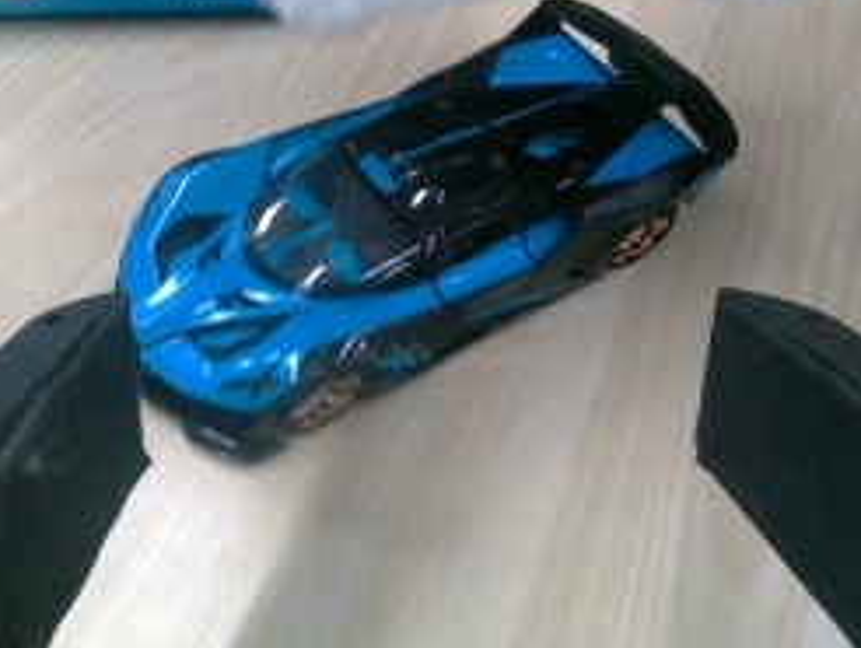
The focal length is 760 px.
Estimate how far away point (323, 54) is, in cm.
24.0
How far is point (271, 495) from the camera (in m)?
0.159
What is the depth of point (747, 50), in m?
0.251
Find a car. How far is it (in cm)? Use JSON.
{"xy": [337, 243], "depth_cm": 16.5}
